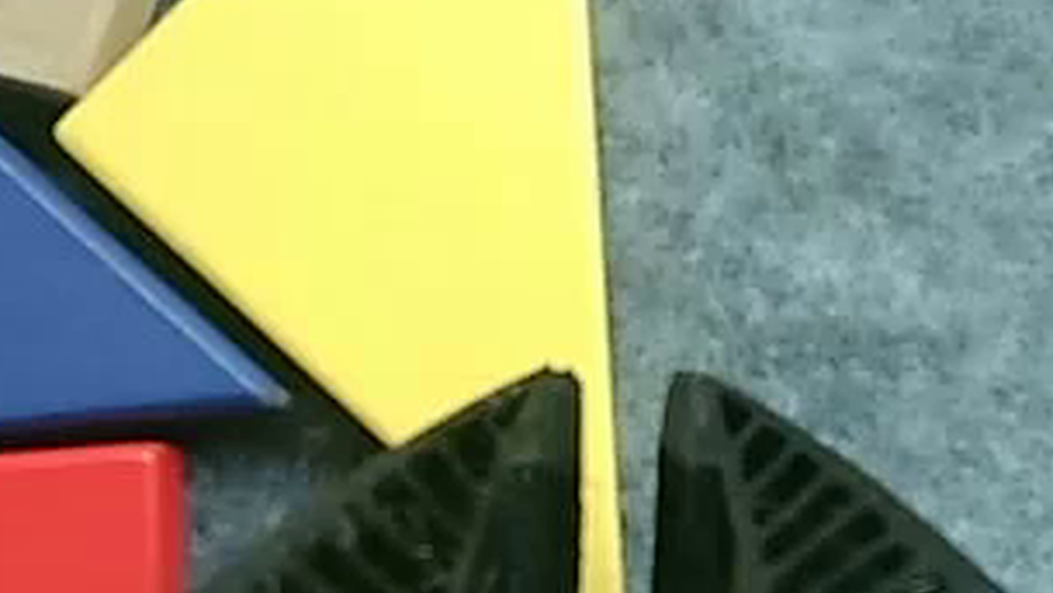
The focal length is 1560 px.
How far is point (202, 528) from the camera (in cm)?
14.0
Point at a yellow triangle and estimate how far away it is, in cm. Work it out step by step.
Pixel: (351, 123)
Opposite edges: (90, 170), (594, 139)
Span in the image = √((594 - 90)² + (170 - 139)²) = 505 px
Real span ≈ 4.5 cm
Depth = focal length × real span / span in the image = 1560 × 4.5 / 505 = 13.9 cm
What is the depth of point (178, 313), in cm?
13.7
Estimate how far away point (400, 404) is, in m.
0.137
